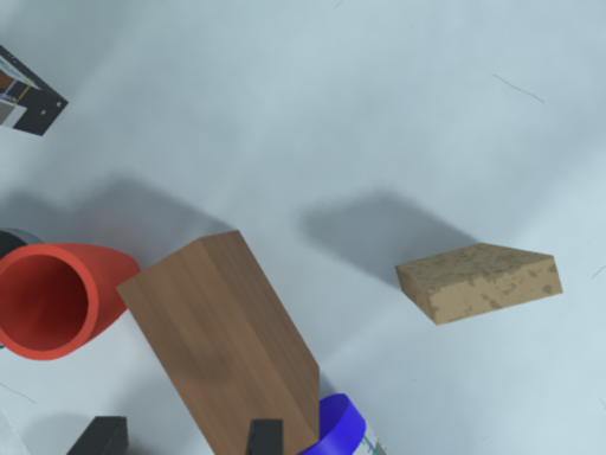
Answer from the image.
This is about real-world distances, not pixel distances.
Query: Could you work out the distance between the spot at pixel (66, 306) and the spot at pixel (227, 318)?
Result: 11.2 cm.
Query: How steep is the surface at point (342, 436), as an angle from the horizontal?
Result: 40 deg.
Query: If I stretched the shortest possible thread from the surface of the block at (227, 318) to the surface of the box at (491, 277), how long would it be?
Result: 6.1 cm.
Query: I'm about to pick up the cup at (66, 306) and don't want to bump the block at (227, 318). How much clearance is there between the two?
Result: 1.5 cm.
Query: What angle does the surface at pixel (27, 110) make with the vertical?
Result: 0 deg.
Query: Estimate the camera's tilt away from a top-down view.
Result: 3 deg.
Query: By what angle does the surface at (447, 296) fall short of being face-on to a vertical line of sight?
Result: 0 deg.
